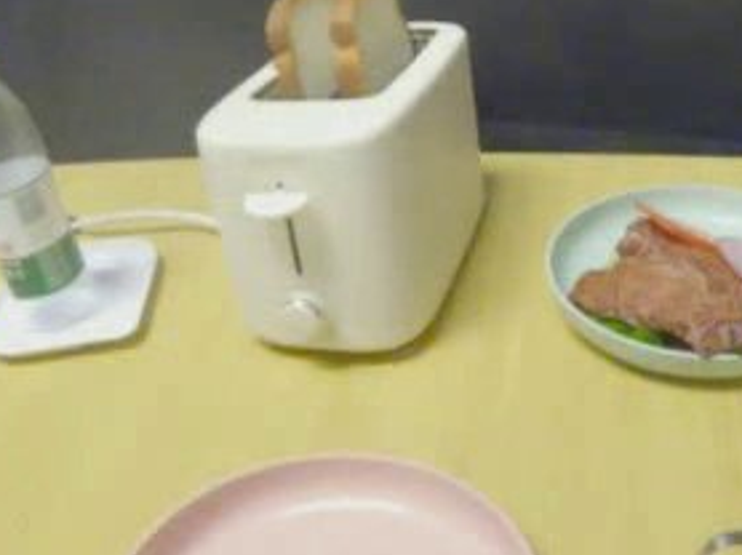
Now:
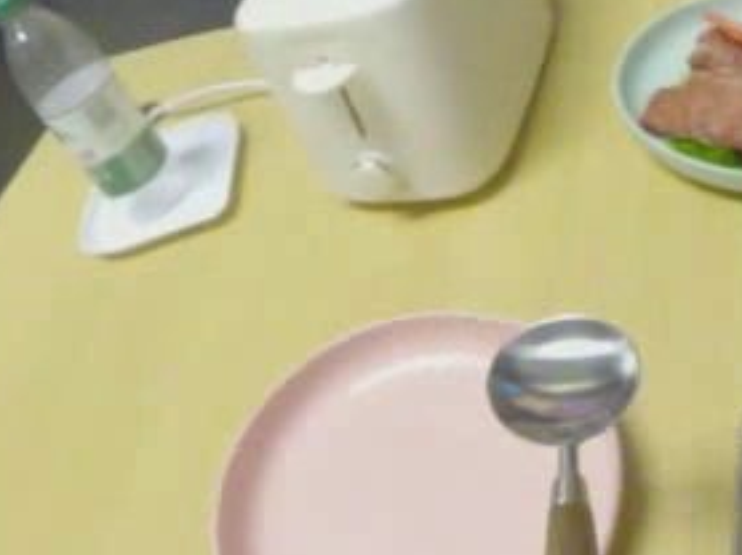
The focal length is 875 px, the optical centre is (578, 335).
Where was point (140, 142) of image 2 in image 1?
[59, 248]
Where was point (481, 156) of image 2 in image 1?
[410, 313]
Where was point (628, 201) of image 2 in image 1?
[550, 373]
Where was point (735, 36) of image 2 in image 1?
[664, 227]
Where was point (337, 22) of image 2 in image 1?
[300, 149]
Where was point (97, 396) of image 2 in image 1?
out of view
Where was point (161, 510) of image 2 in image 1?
out of view
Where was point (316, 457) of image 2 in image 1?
out of view
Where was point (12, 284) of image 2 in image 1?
out of view
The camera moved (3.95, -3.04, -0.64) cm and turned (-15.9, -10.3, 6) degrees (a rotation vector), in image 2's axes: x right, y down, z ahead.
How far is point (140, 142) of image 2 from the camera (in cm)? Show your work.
In image 1: (59, 248)
Lens distortion: too large to triangulate
Estimated depth ≈ 55.5 cm
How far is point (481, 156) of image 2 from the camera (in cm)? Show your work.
In image 1: (410, 313)
Lens distortion: too large to triangulate
Estimated depth ≈ 51.2 cm
